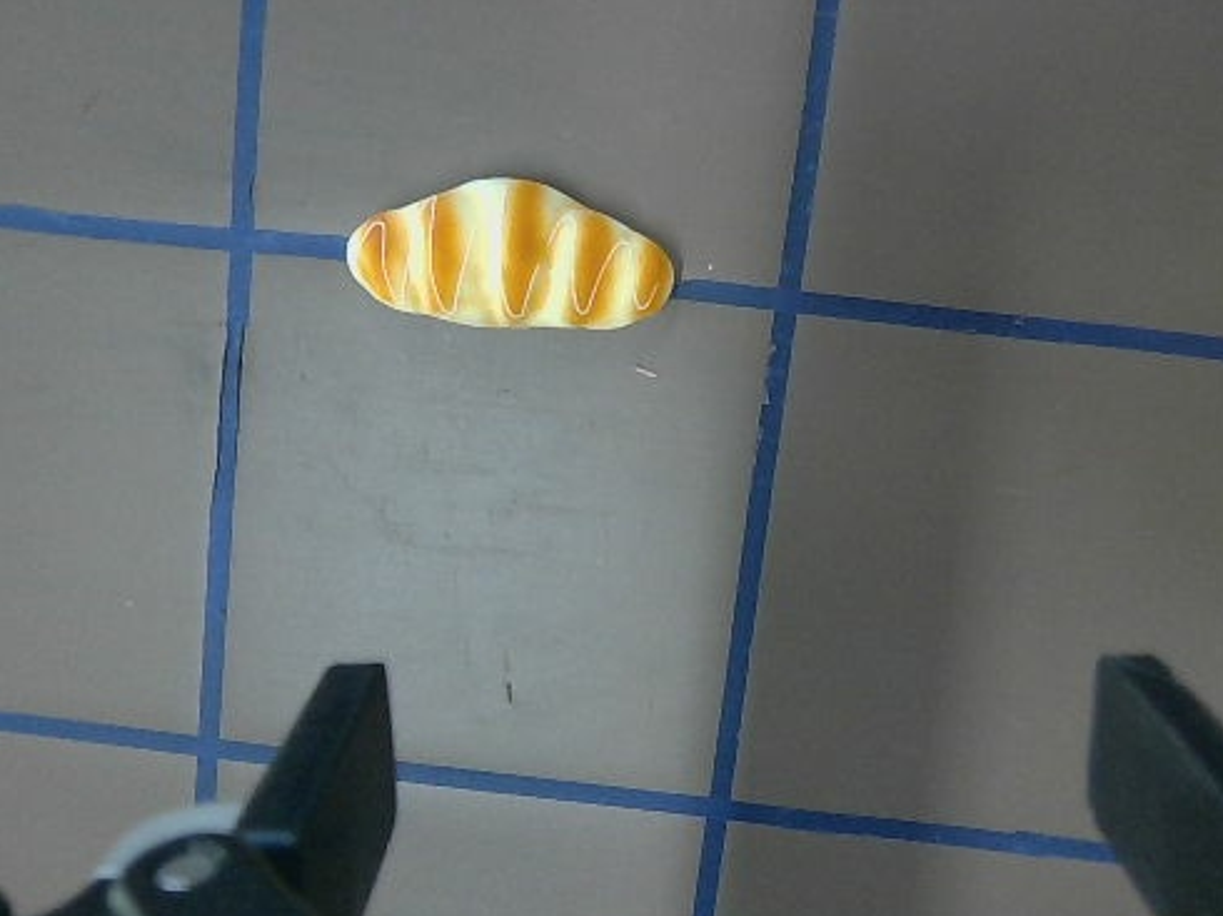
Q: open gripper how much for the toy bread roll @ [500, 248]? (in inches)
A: 2.3 in or so.
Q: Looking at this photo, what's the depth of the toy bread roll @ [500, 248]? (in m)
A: Around 0.463 m.
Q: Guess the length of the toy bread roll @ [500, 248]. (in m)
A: It's about 0.129 m long.
